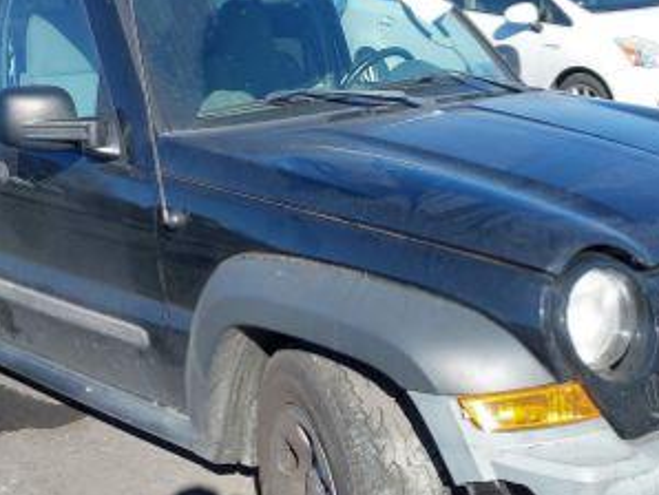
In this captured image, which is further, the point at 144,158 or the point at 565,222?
the point at 144,158

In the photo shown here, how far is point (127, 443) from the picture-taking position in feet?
15.9

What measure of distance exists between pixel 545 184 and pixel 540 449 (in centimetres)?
76

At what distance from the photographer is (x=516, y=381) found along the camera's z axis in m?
2.73

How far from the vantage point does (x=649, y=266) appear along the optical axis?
288 cm

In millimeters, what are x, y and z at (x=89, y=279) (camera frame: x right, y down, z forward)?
(-787, 105, 3901)

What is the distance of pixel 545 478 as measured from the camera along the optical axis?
2.70m

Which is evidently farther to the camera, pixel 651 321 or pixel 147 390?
pixel 147 390

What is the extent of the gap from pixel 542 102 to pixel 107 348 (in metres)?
1.72

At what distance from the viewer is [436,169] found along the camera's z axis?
10.6 ft

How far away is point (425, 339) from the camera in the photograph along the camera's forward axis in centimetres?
277

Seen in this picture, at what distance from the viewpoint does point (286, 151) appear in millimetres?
3414

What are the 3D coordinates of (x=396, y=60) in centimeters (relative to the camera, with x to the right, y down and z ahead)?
(25, -68, 434)

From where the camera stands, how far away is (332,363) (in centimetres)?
308

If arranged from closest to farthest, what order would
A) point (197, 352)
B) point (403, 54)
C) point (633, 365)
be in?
point (633, 365) → point (197, 352) → point (403, 54)

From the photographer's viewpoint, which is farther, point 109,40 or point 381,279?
point 109,40

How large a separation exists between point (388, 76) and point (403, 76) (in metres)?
0.07

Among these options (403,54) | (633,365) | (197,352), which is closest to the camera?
(633,365)

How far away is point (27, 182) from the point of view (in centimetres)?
402

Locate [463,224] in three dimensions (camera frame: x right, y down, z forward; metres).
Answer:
(0.33, -0.06, 2.90)

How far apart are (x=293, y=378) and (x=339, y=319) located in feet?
1.09

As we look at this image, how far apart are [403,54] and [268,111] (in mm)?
798

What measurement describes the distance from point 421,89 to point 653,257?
4.96ft
